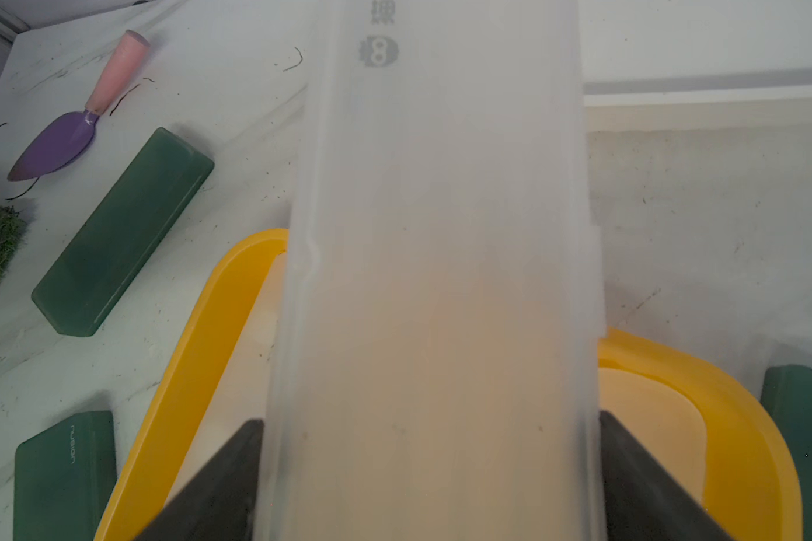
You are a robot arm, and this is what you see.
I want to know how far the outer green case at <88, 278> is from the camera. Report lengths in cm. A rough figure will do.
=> About 37 cm.
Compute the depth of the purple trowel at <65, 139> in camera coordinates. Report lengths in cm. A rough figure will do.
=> About 46 cm.
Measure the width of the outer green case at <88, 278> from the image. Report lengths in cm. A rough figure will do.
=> About 7 cm.
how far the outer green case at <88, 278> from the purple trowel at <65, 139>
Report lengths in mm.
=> About 199 mm.
